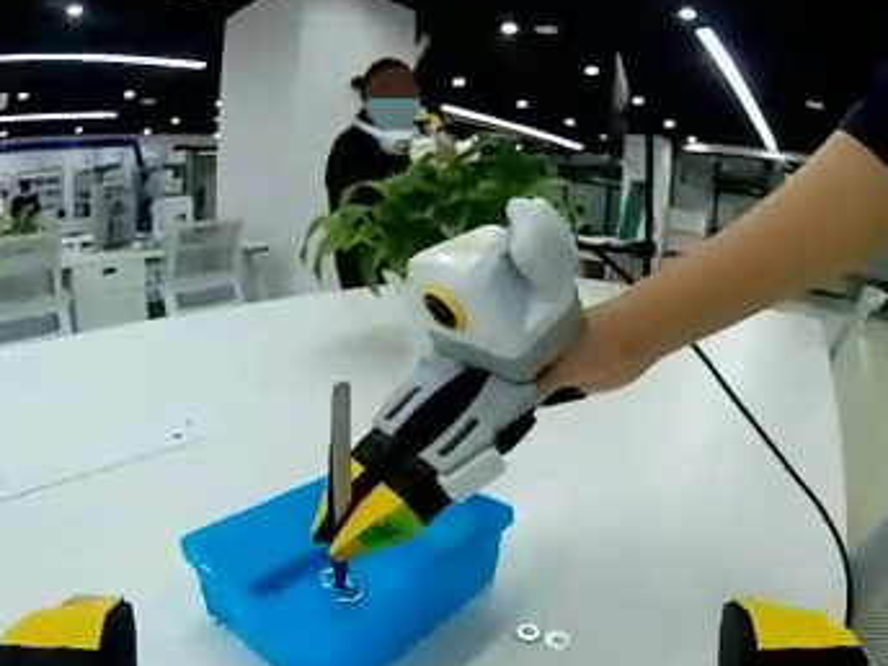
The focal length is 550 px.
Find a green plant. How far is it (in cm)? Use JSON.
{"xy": [455, 192], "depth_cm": 73.9}
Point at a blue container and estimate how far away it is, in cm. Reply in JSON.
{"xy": [254, 561], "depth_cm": 31.1}
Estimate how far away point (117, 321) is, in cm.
238.9
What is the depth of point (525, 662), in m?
0.263
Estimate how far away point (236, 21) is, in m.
3.342
